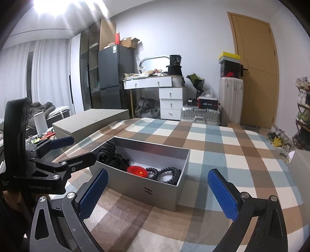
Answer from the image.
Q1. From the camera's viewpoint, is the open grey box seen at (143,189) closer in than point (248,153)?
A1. Yes.

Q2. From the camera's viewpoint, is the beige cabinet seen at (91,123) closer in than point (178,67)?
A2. Yes.

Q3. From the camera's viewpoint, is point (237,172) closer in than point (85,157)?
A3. No.

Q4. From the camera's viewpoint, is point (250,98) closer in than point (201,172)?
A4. No.

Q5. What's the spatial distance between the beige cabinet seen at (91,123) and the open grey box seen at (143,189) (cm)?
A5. I'd say 41.3cm.

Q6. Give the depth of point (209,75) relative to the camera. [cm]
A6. Depth: 162.7cm.

